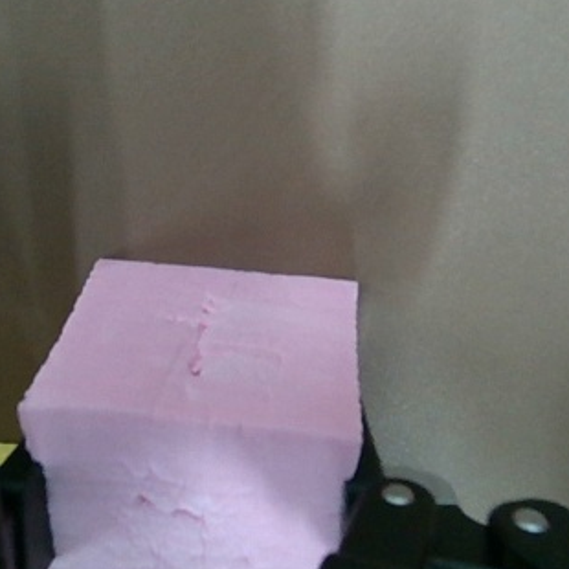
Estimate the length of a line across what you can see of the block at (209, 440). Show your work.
Physical size ≈ 5.8 cm
Opposite edges: (26, 440), (360, 440)
Size in pixels = 360 − 26 = 334 px
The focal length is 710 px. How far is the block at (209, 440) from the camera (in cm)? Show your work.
Depth = focal length × physical size ÷ size in pixels = 710 × 5.8 ÷ 334 = 12.3 cm
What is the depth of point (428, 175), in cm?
16.1
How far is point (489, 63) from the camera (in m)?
0.15
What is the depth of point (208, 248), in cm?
17.1
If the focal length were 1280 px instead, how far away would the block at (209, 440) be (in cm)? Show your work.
Depth = focal length × physical size ÷ size in pixels = 1280 × 5.8 ÷ 334 = 22.2 cm
